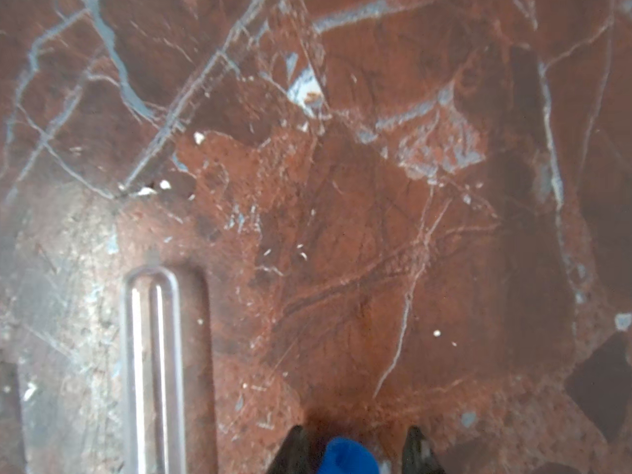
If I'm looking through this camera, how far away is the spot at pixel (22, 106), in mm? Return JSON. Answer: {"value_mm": 100}
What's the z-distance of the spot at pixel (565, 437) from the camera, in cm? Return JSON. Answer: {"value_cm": 9.6}
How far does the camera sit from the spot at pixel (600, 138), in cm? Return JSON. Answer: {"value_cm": 9.7}
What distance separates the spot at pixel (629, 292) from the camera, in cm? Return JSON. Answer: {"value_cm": 9.6}
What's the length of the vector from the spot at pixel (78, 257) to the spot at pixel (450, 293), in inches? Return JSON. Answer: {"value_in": 4.2}
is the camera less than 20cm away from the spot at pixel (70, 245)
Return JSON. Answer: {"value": true}
